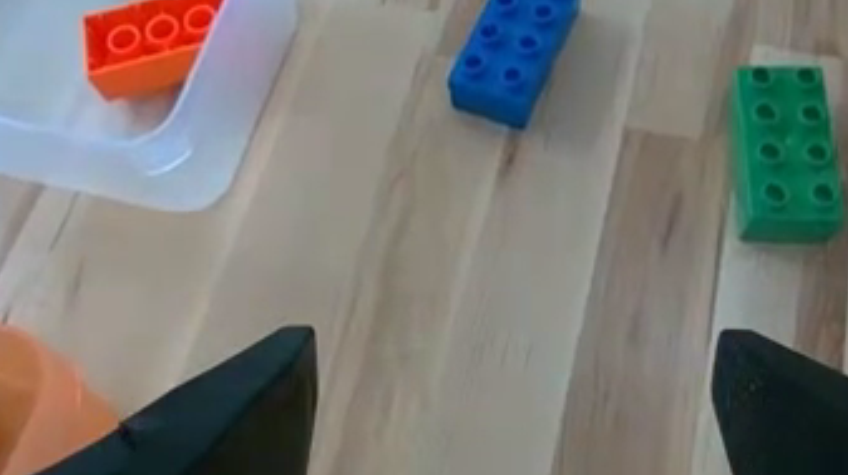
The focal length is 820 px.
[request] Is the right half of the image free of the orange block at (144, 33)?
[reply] yes
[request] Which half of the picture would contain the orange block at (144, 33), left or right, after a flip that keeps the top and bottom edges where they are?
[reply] right
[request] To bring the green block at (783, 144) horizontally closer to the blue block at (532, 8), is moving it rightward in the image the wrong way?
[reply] yes
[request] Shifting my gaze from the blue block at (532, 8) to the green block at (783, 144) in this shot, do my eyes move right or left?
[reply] right
